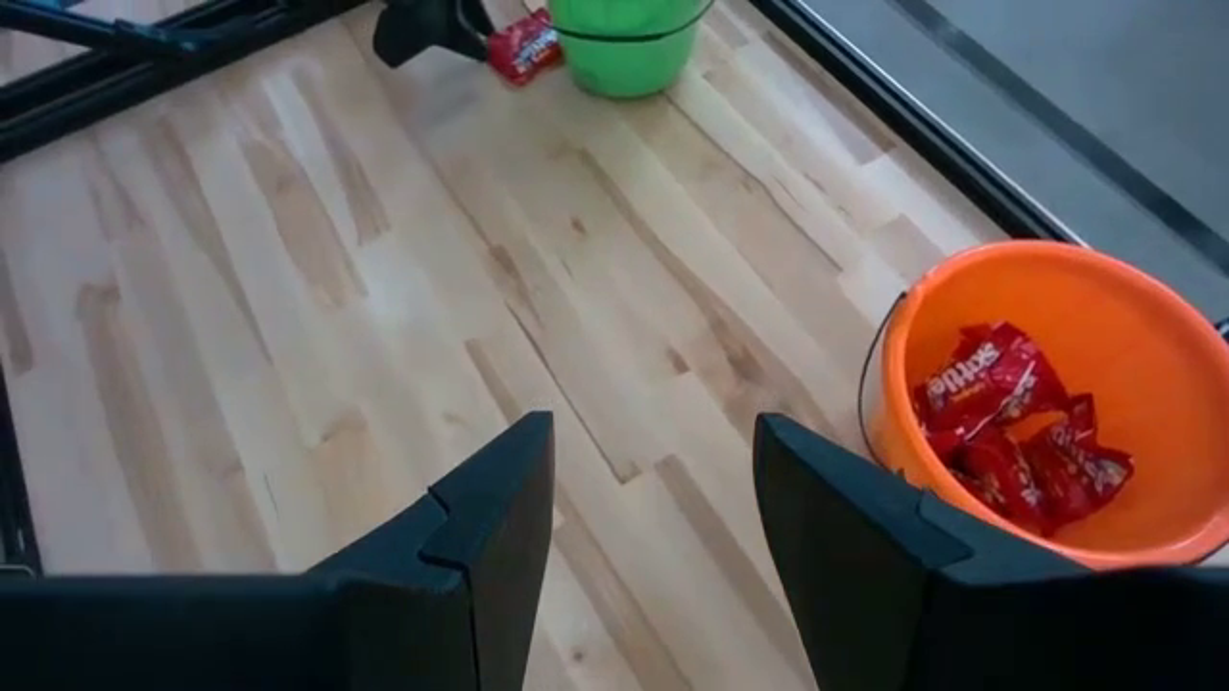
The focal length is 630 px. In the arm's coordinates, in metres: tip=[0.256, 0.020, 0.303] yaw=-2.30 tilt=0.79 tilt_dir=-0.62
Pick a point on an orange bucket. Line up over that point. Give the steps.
Orange bucket: at (1137, 352)
Where the gripper would land: (684, 577)
Error right in the image ≈ 0.247 m
Error up in the image ≈ 0.104 m
Image right, in the arm's axes = (cos(yaw), sin(yaw)) = (cos(-2.30), sin(-2.30)) = (-0.666, -0.746)
Image up, in the arm's axes = (-sin(yaw), cos(yaw)) = (0.746, -0.666)
Move = error right * image right + error up * image up = 0.247 * (-0.666, -0.746) + 0.104 * (0.746, -0.666) = (-0.087, -0.254) m
Target = tip + move = (0.256, 0.020) + (-0.087, -0.254) = (0.169, -0.234) m
Distance to move = sqrt((-0.087)^2 + (-0.254)^2) = 0.268 m
Lined up before moving (within 0.02 m)? 0.268 >= 0.02, so no
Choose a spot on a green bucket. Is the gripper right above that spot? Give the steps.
Green bucket: at (625, 37)
Where the gripper would land: (684, 577)
Error right in the image ≈ -0.027 m
Error up in the image ≈ 0.383 m
Image right, in the arm's axes = (cos(yaw), sin(yaw)) = (cos(-2.30), sin(-2.30)) = (-0.666, -0.746)
Image up, in the arm's axes = (-sin(yaw), cos(yaw)) = (0.746, -0.666)
Move = error right * image right + error up * image up = -0.027 * (-0.666, -0.746) + 0.383 * (0.746, -0.666) = (0.304, -0.235) m
Target = tip + move = (0.256, 0.020) + (0.304, -0.235) = (0.560, -0.215) m
Distance to move = sqrt(0.304^2 + (-0.235)^2) = 0.384 m
Lined up (within 0.02 m)? 0.384 >= 0.02, so no
